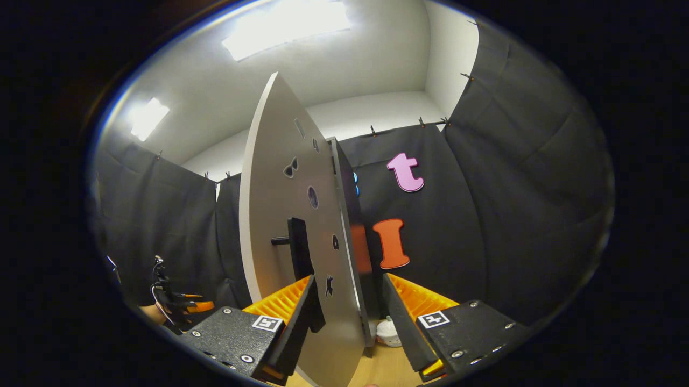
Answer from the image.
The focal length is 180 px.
[request] Is distance camera to pixel (x=270, y=277) smaller than 3 in? (yes/no)
[reply] no
[request] Now find how far pixel (x=241, y=81) is from pixel (x=262, y=195). Reply in plain English.
[reply] approx 85.0 in
[request] what is distance of pixel (x=374, y=240) to the camera
Reply in plain English.
[reply] Pixel (x=374, y=240) sits about 29.0 in away.
[request] Compute the depth of pixel (x=408, y=73) in camera coordinates. Reply in plain English.
[reply] About 56.0 in.
[request] i need the depth for pixel (x=241, y=81)
Reply in plain English.
[reply] Maybe 49.4 in.
